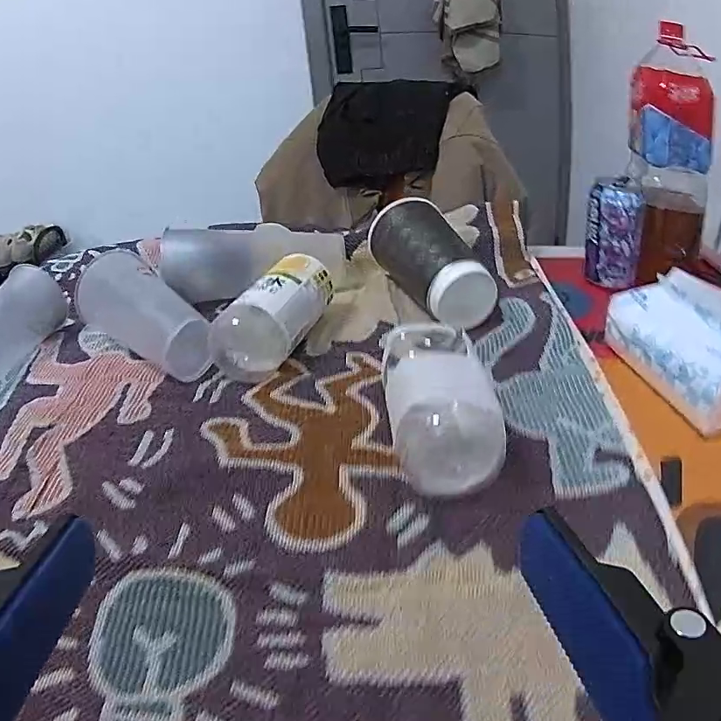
Q1. To get the purple drink can at (613, 203) sliding toward the bottle at (263, 325), which side of it do I hit, right or left, camera view?
A1. right

Q2. If the goal is to get the purple drink can at (613, 203) farther from the photo's vertical midline, should I tap its left or right side?
A2. left

Q3. In a NumPy image array indexed as img[row, col] with row 0 at the top, is the row index of the purple drink can at (613, 203) smaller than that of the bottle at (263, 325)?
A3. yes

